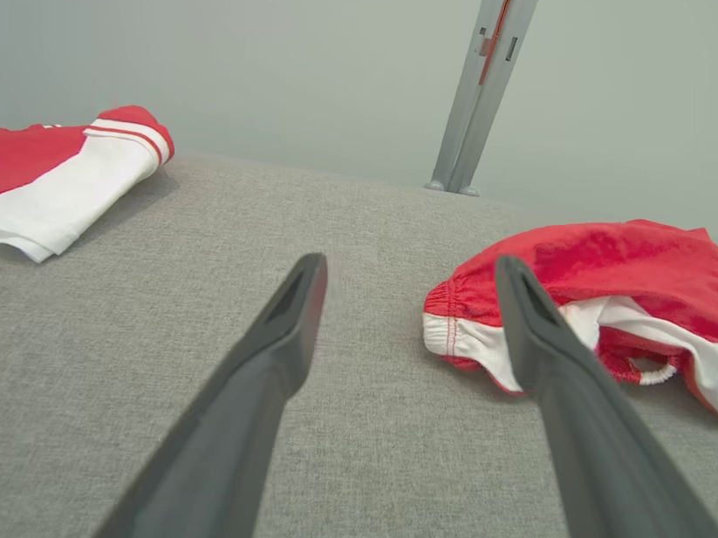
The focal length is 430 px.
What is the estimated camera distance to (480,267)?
24.2 centimetres

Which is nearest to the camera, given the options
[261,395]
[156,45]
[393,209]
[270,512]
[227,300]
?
[261,395]

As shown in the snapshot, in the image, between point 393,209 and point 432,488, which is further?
point 393,209

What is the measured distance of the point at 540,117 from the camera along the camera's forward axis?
2.255 feet

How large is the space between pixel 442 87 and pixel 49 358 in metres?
0.625

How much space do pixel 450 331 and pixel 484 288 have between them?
32 mm

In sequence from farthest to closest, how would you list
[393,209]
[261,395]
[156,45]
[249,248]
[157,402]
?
[156,45] > [393,209] > [249,248] > [157,402] > [261,395]

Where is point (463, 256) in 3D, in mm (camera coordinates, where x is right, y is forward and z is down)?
(86, 342, -10)

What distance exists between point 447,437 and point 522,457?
1.55 inches

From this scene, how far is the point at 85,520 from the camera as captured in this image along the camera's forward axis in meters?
0.174

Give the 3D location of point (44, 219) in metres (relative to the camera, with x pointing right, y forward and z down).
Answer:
(-0.192, 0.273, -0.031)

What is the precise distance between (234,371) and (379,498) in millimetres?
149

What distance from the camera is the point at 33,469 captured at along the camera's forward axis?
0.184 metres

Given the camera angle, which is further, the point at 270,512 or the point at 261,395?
the point at 270,512

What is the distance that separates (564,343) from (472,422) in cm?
16.7

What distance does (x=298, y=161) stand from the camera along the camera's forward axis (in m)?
0.746

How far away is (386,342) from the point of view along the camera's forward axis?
0.847 ft

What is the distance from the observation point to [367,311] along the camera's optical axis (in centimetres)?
27.6

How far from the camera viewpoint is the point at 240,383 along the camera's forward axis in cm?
7.3

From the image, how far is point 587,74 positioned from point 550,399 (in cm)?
74.3

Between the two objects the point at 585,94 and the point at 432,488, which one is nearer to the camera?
the point at 432,488

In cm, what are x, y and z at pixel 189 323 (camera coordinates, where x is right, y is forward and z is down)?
(-9.4, 24.9, 3.0)

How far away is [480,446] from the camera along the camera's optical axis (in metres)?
0.216
